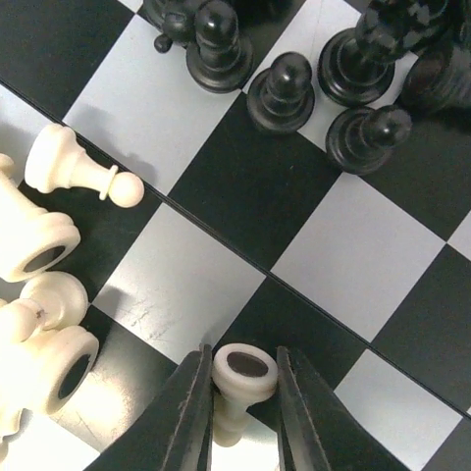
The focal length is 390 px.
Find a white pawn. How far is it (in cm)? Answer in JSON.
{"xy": [244, 373], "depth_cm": 8.4}
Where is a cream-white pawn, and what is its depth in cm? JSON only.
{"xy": [57, 164], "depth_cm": 8.1}
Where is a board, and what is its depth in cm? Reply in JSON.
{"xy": [404, 274], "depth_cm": 9.5}
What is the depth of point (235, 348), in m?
0.092
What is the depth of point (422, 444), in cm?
9.8
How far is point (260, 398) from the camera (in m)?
0.083
